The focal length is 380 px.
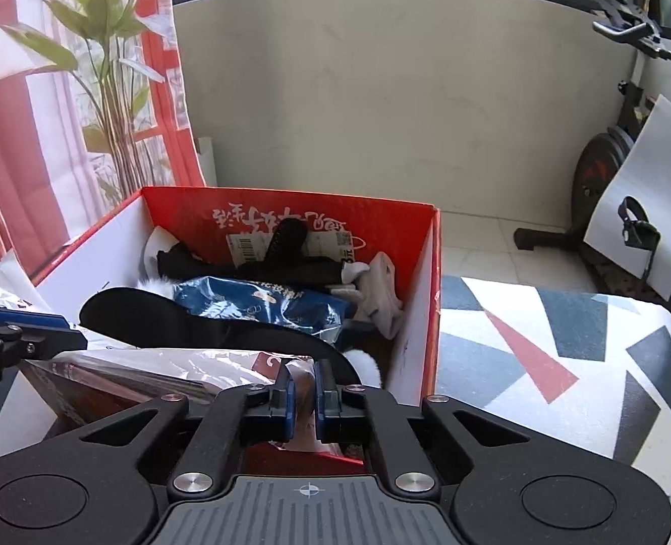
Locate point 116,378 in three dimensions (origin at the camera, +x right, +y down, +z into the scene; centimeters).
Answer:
(-9.4, 4.6, 13.8)

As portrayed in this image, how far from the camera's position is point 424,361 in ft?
0.603

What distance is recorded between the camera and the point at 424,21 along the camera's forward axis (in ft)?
3.803

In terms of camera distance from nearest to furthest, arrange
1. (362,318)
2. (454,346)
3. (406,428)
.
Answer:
(406,428)
(362,318)
(454,346)

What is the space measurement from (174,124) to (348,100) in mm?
867

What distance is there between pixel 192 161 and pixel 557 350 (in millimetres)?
816

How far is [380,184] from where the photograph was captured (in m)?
1.608

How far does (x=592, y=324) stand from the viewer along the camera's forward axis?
0.363 metres

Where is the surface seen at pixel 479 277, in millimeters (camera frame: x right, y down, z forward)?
(502, 14, 1251)

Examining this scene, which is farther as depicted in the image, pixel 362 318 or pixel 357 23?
pixel 357 23

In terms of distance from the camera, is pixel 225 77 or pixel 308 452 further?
pixel 225 77

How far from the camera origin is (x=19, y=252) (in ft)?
1.435

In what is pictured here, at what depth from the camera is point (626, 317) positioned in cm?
36.5

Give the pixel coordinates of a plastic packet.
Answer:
(161, 373)

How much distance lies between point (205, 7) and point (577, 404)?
1725 millimetres

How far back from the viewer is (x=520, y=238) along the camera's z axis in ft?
4.534

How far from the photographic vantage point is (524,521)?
44mm

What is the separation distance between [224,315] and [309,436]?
0.543ft
